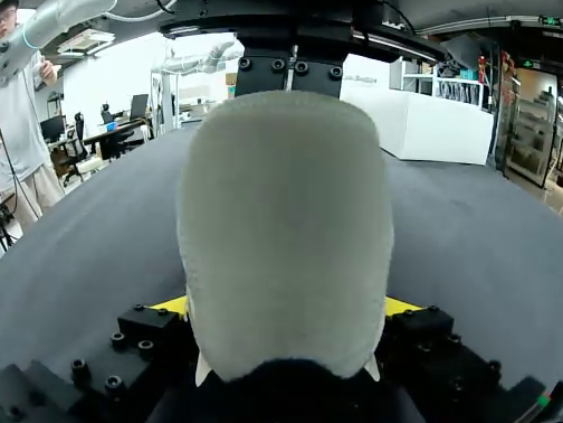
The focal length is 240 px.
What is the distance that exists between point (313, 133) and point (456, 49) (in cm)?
380.2

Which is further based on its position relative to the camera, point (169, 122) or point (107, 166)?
point (169, 122)

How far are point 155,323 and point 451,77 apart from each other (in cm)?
407.4

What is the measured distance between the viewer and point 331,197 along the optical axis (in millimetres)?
52

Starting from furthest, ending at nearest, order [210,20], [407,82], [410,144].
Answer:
[407,82]
[410,144]
[210,20]

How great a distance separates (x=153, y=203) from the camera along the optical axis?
27.2 centimetres

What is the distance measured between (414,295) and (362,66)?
4.914 metres

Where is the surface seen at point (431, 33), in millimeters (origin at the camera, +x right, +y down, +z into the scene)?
(2905, -3480, 2851)

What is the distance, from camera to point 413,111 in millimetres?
374

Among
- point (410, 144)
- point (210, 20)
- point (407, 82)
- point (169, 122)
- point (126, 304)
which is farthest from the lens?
point (407, 82)

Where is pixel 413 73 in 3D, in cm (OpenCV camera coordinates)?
(271.4, -284.8, 365.9)

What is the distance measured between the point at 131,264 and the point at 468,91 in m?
3.802

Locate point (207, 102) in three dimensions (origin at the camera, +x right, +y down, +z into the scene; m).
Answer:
(-1.408, -2.044, 3.927)

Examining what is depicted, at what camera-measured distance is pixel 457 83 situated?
2334 mm

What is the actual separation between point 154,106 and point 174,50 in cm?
54.0

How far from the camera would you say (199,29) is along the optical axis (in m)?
0.080

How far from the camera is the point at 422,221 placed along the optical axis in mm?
224

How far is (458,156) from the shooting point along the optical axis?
1.399ft

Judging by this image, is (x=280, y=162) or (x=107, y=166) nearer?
(x=280, y=162)

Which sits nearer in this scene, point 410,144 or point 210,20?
point 210,20

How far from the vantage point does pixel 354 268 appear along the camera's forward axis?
0.176 ft

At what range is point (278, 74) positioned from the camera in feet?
0.277

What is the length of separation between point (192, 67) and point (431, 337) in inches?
79.19
